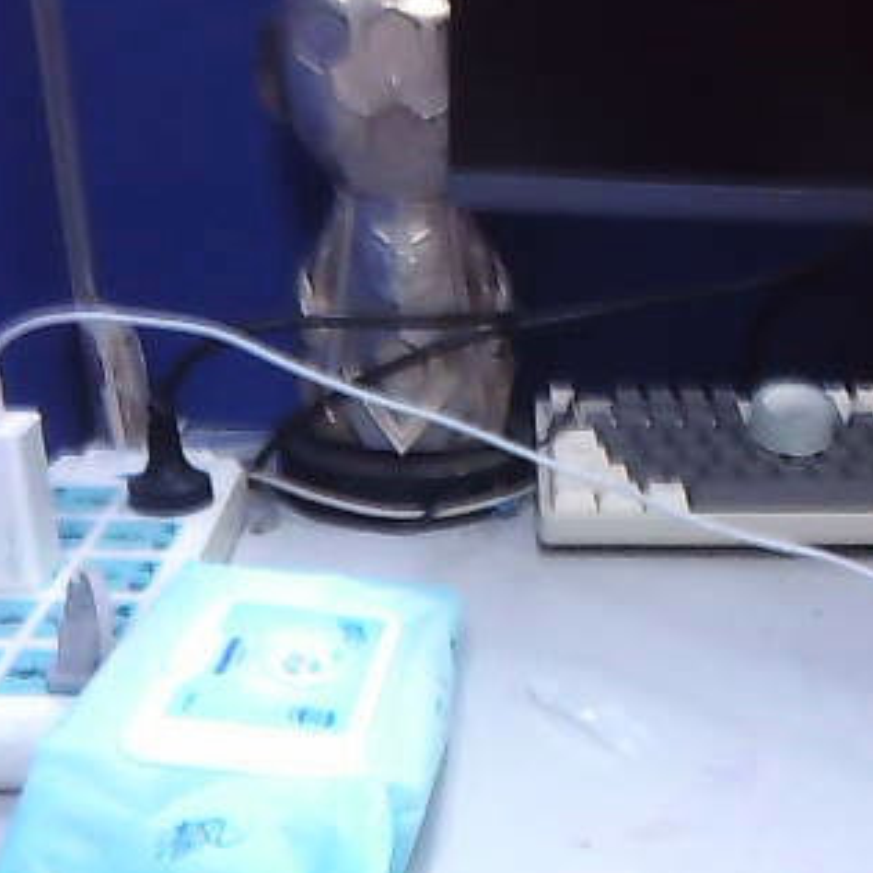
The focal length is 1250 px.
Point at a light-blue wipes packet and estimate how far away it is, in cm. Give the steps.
Location: (230, 744)
Endpoints: (46, 737), (437, 776)
Size in the image = sqrt((437 - 46)**2 + (776 - 737)**2) = 393 px
Real size ~ 11.9 cm
Depth = focal length * real size / size in the image = 1250 * 11.9 / 393 = 37.8 cm
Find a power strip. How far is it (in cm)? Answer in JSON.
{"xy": [9, 620], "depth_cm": 50.0}
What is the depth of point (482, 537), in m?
0.677
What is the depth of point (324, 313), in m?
0.669
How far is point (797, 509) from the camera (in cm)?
64.9
